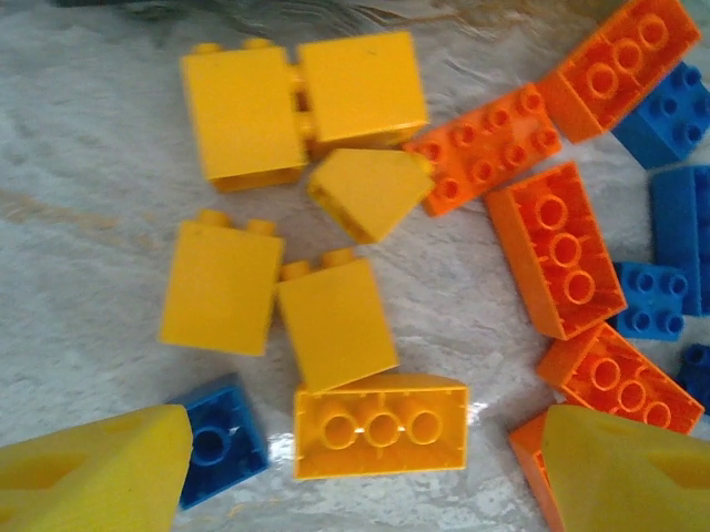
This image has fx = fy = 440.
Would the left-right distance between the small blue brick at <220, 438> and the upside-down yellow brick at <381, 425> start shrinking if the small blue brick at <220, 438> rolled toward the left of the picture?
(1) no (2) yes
(1)
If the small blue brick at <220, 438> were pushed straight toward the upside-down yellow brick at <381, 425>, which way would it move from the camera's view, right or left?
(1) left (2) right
(2)
